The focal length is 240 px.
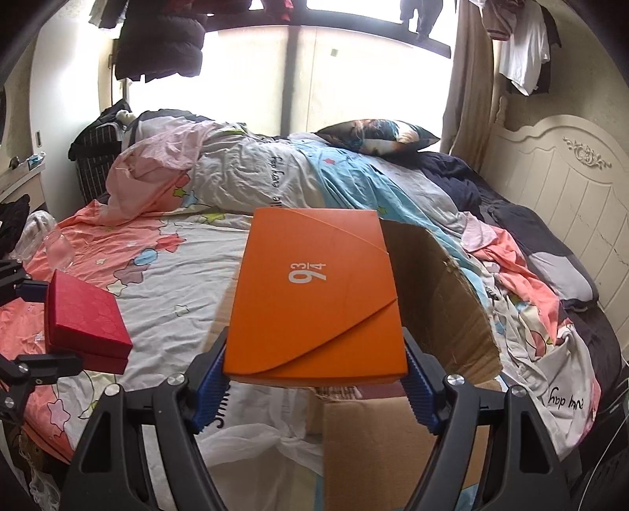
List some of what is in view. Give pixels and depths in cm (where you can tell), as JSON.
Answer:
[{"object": "orange box", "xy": [318, 294], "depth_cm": 10.7}, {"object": "cardboard box", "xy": [441, 299], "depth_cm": 28.2}, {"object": "red box", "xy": [89, 323]}]

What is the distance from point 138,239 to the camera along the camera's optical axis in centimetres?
49.5

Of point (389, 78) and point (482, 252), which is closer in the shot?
point (482, 252)

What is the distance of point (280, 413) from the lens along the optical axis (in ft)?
0.830

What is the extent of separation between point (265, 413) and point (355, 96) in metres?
1.489

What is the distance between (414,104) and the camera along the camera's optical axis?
1097 millimetres

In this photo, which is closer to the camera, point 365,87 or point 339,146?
point 339,146

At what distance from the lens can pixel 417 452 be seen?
109 millimetres

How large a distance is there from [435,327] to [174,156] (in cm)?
75.9

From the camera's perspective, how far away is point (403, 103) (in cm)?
110.6

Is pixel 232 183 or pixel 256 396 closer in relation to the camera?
pixel 256 396

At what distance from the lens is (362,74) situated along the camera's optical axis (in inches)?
40.32

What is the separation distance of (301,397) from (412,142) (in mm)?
790

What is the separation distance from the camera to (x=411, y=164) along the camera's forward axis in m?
0.740

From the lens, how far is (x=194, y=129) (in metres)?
0.596

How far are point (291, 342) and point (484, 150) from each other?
1740mm

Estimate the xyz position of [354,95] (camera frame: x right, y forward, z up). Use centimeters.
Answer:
(22.3, 111.7, 99.8)

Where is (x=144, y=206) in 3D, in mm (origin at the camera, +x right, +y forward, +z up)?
(-495, 557, 181)
